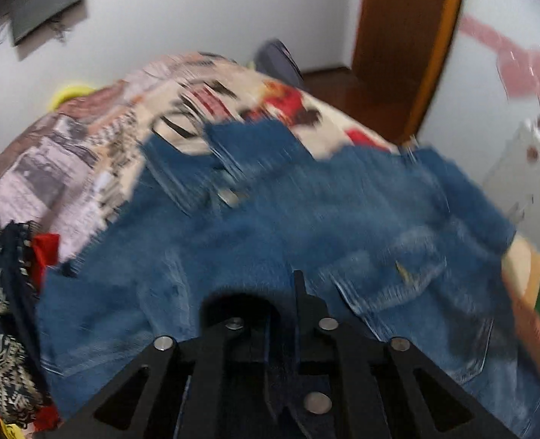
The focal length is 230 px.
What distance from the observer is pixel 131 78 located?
1.375 ft

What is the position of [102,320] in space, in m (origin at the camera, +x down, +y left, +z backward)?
(0.086, 0.147, -0.148)

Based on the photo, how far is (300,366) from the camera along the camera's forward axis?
0.065 metres

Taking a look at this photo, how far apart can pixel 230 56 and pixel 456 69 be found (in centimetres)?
123.9

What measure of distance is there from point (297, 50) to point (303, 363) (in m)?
1.865

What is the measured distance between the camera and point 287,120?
0.408 metres

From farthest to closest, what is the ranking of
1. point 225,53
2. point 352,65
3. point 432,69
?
point 352,65 > point 225,53 > point 432,69

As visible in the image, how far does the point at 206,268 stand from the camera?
183mm

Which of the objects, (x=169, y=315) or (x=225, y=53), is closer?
(x=169, y=315)

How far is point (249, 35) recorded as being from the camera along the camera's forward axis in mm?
1108

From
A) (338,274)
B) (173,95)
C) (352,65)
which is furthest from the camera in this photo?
(352,65)

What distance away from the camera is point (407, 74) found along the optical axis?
4.254 feet

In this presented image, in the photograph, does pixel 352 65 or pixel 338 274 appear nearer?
pixel 338 274

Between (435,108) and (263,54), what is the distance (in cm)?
100.9

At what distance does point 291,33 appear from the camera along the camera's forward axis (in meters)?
1.238

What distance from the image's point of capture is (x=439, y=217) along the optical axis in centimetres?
22.6

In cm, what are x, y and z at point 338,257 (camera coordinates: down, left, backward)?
(3.3, -5.8, -19.0)

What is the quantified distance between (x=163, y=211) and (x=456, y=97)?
1184mm

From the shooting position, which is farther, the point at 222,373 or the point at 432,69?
the point at 432,69

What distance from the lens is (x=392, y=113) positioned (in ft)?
4.417

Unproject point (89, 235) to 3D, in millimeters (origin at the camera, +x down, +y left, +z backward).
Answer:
(20, 229, -228)

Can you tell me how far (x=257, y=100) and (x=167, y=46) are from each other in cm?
98.5

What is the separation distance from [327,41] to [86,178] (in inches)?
76.76
